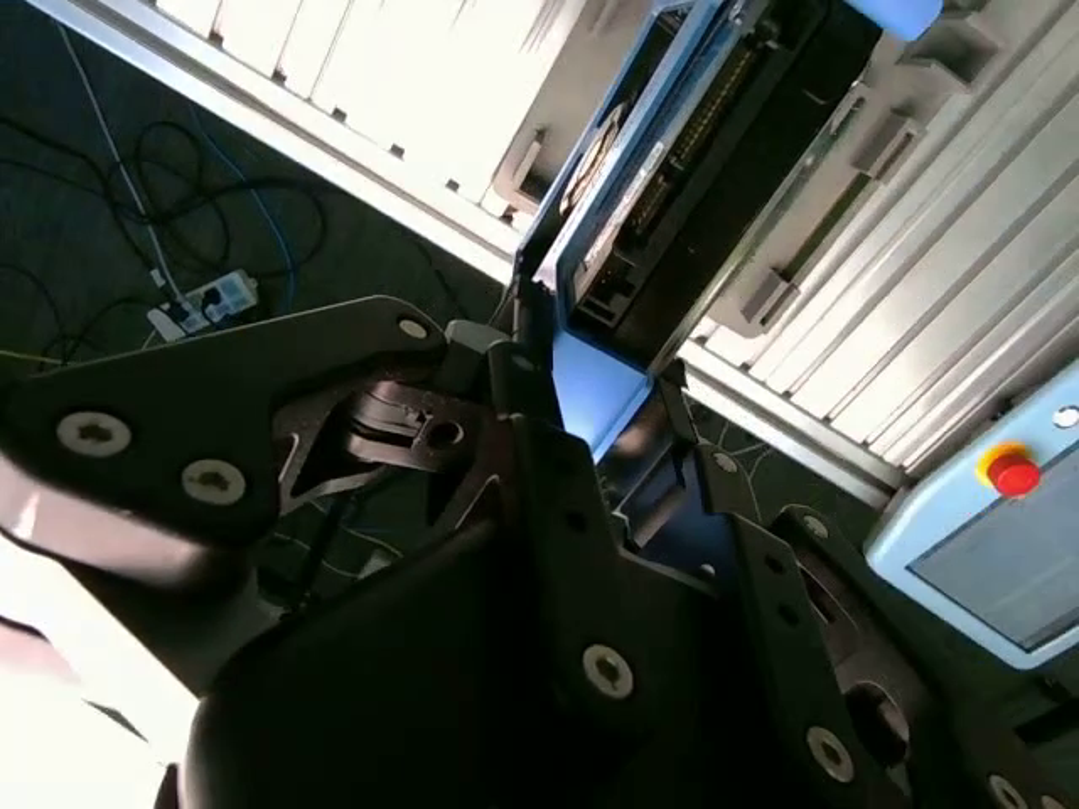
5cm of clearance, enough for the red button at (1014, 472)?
yes
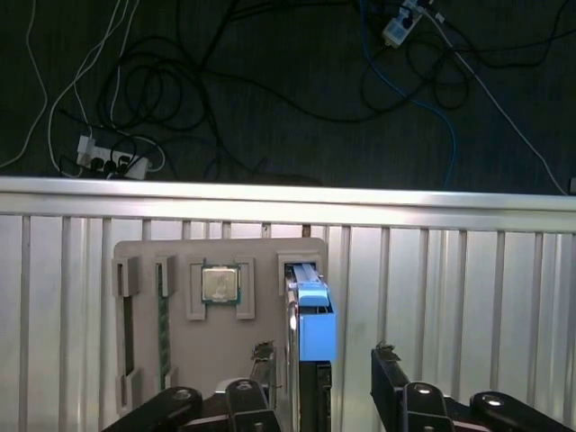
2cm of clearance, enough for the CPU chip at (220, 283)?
no
